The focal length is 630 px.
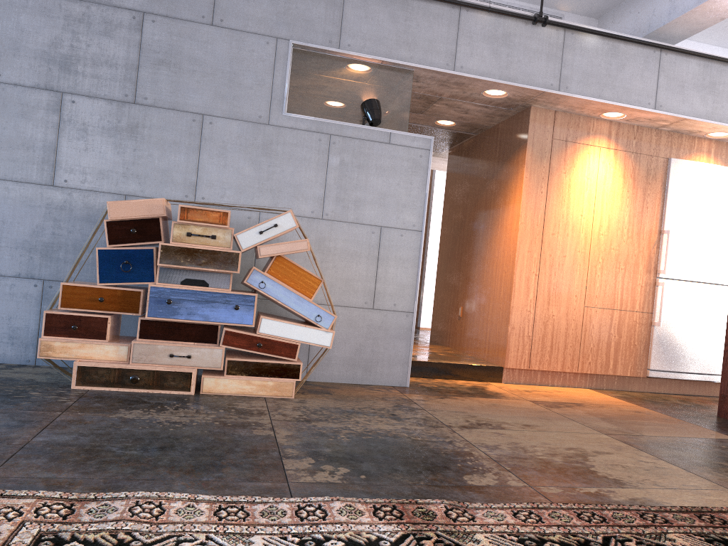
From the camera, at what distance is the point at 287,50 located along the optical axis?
5.04 m

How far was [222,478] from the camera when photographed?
2559 mm

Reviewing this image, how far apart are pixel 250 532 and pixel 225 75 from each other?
3.89 metres

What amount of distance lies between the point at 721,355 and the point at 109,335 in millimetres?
5945

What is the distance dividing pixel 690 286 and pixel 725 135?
5.17ft

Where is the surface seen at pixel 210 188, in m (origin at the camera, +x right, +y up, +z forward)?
(-1.41, 0.77, 4.93)

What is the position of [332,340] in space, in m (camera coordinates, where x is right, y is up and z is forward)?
(-0.41, -0.38, 4.46)

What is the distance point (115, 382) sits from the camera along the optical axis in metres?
4.04

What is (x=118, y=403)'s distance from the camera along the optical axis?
146 inches

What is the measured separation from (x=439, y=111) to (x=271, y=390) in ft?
12.1

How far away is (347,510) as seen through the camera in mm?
2256

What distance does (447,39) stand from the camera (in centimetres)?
537

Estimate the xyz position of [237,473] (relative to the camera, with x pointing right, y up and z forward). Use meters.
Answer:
(-0.64, -0.79, 2.64)

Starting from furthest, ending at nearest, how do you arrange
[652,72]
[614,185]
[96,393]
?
[614,185] > [652,72] > [96,393]

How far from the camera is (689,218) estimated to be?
21.4 ft

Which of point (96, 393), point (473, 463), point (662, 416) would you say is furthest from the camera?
point (662, 416)

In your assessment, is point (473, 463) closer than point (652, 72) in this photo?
Yes

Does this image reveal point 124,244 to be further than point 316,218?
No

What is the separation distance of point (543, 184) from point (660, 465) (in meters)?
3.32

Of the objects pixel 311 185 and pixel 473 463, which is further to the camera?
pixel 311 185

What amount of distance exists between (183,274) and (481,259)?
362cm

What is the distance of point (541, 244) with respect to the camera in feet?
20.3

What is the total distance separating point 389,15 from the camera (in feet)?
17.2
